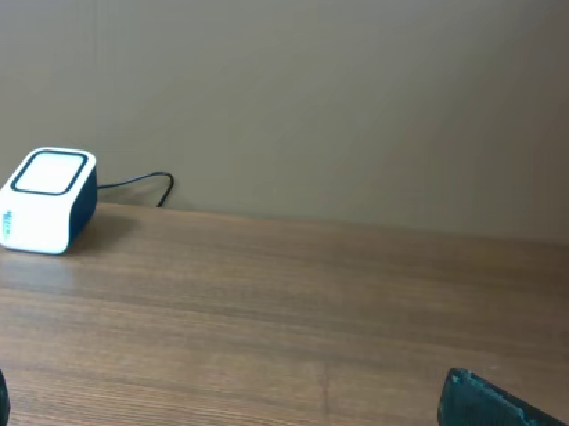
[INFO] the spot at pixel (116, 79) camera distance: 57.0 cm
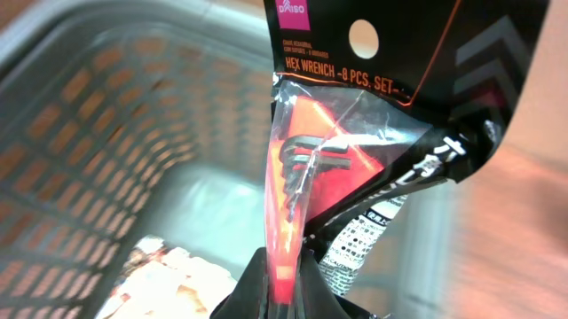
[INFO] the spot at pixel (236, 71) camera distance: 24.4 cm
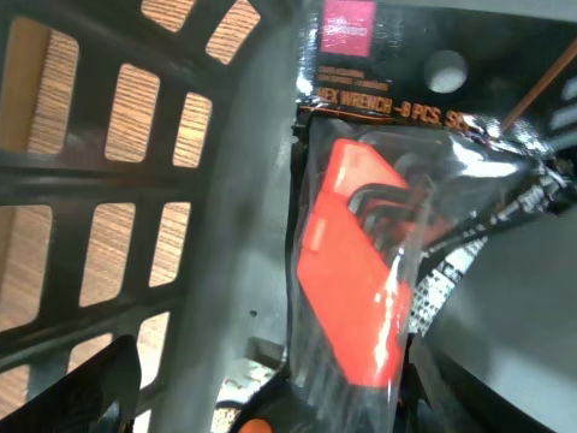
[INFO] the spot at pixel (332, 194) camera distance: 9.0 cm
